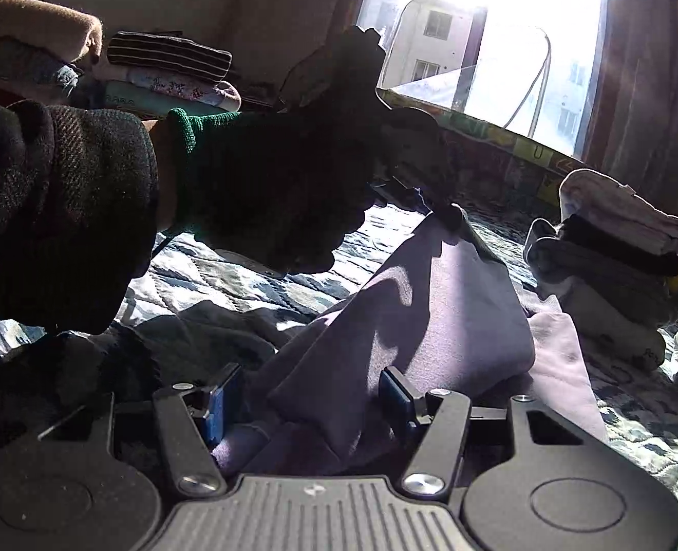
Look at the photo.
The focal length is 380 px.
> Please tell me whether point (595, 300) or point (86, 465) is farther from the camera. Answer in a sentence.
Point (595, 300) is the more distant one.
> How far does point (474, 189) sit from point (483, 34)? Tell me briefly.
84.2 centimeters
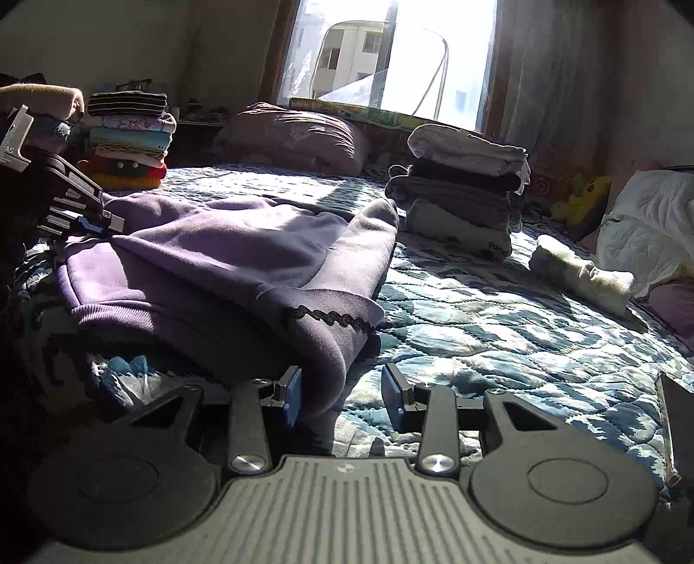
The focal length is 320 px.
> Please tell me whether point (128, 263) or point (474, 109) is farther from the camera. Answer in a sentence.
Point (474, 109) is the more distant one.
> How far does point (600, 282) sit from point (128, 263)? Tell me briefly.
63.8 centimeters
